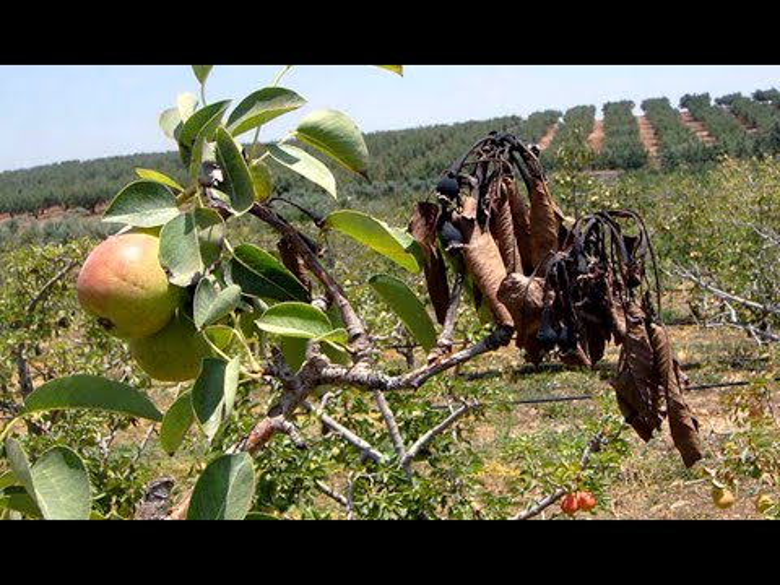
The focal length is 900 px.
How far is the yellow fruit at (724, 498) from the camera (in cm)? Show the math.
Endpoints: (712, 497), (734, 497)
Actual size ≈ 6.8 cm
Apparent size = 734 - 712 = 22 px
Depth = focal length * actual size / apparent size = 900 * 6.8 / 22 = 278.2 cm
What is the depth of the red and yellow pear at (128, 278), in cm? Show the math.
Endpoints: (129, 231), (129, 339)
Actual size ≈ 7.8 cm
Apparent size = 339 - 231 = 108 px
Depth = focal length * actual size / apparent size = 900 * 7.8 / 108 = 65.0 cm
